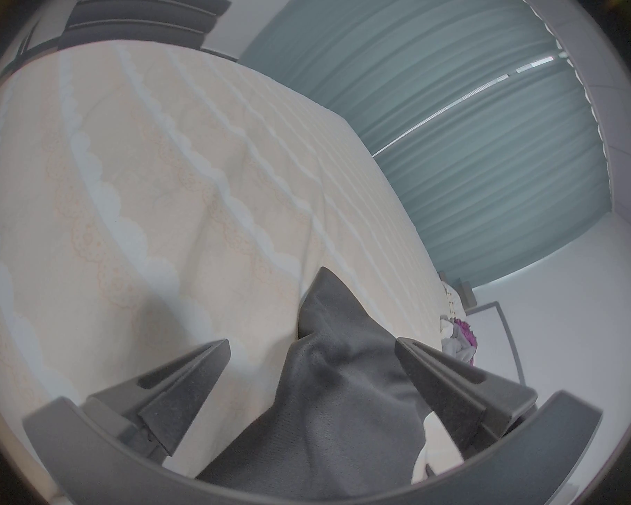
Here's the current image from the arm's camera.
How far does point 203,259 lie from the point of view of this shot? 3.9 inches
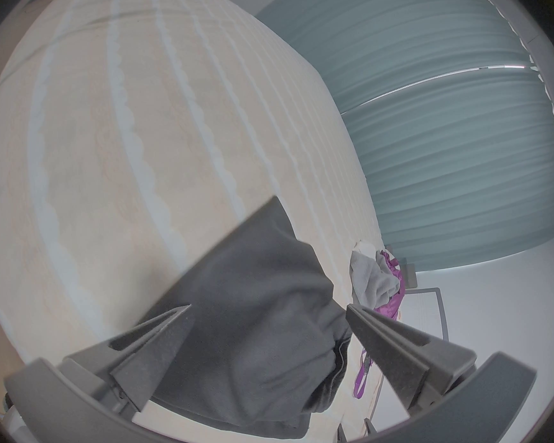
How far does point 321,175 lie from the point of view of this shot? 14.6 inches
